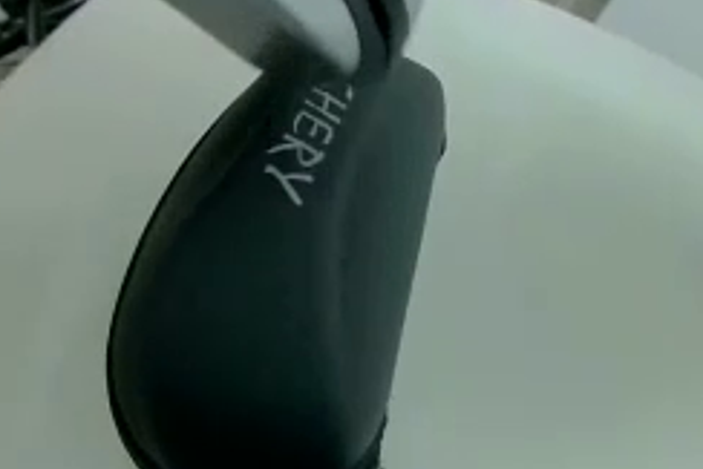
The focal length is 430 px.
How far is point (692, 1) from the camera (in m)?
0.484
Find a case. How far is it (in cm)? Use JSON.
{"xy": [272, 294], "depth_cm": 9.9}
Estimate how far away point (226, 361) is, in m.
0.096
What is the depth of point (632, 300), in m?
0.200
